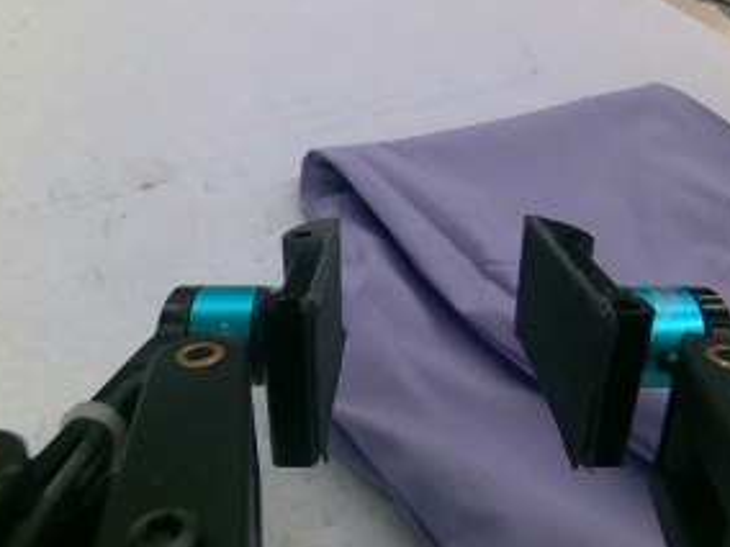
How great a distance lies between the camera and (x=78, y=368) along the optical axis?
14.4cm

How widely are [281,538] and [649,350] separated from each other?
9.0 cm

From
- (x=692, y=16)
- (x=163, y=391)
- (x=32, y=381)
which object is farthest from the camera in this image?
(x=692, y=16)

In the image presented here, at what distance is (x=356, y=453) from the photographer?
13.8 cm

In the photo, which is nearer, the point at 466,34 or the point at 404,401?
the point at 404,401

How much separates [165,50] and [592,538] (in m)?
0.244

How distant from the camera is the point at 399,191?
190mm

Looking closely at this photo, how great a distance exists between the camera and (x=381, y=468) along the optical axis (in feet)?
0.440

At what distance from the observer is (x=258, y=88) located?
239mm

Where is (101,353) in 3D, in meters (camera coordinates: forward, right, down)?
(0.148, -0.068, 0.021)

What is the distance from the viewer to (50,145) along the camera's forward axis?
19.4 cm

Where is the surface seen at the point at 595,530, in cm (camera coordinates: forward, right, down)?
(13.5, 5.6, 6.3)

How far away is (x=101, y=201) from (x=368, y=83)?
13.2 cm

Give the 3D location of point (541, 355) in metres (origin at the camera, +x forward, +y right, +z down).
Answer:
(0.099, 0.032, 0.015)

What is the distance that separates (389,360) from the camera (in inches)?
5.85

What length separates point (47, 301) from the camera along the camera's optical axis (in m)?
0.155

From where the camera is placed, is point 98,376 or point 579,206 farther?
point 579,206

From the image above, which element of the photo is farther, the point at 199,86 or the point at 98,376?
the point at 199,86

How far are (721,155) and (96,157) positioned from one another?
0.257 metres

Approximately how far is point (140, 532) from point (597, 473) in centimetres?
12.5

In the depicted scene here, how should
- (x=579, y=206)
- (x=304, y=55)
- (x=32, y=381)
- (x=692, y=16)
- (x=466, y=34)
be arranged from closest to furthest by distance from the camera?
(x=32, y=381)
(x=579, y=206)
(x=304, y=55)
(x=466, y=34)
(x=692, y=16)

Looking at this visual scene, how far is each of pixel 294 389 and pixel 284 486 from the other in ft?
0.211

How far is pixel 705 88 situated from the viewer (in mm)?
325
